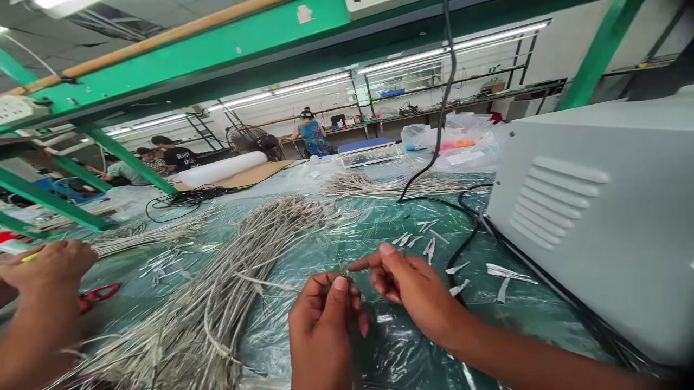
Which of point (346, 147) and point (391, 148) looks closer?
point (391, 148)

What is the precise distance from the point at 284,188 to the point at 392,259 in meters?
0.727

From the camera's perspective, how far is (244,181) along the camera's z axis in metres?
1.011

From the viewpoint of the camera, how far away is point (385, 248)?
0.600ft

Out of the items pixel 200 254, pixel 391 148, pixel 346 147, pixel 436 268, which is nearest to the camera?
pixel 436 268

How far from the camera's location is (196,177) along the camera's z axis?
1.073 meters

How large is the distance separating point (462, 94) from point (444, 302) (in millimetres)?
3947

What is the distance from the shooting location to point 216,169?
44.35 inches

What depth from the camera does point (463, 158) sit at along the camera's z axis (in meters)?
0.632

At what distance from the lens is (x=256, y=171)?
3.855 ft

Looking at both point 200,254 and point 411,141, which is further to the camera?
point 411,141

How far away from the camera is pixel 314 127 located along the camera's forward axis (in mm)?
2369

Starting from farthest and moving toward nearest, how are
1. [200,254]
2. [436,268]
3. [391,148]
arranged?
1. [391,148]
2. [200,254]
3. [436,268]

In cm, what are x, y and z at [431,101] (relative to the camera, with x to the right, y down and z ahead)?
(130.8, -204.4, 276.2)

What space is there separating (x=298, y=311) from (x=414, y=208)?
37.2cm

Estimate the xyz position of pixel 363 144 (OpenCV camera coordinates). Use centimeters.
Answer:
(7.5, -38.6, 95.2)

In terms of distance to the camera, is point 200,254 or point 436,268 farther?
point 200,254

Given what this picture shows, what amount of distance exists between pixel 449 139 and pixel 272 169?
1.049 metres

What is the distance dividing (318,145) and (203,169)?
169.8 cm

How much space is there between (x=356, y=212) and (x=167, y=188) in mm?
1231

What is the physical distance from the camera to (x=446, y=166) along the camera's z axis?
622 millimetres

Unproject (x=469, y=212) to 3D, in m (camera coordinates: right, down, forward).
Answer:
(0.278, 0.047, 0.400)

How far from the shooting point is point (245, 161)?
1210mm
